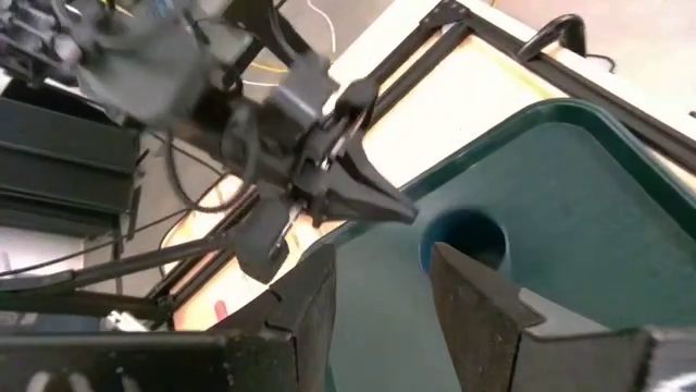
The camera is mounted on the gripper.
distance camera to pixel 535,216 (centimeters) = 40.8
distance camera to pixel 486,48 (centimeters) = 51.1
distance camera to pixel 582,163 (centimeters) = 40.3
distance camera to pixel 23,102 (centimeters) = 217.0
distance camera to pixel 498,60 (centimeters) = 49.5
distance camera to pixel 464,327 (centimeters) = 8.1
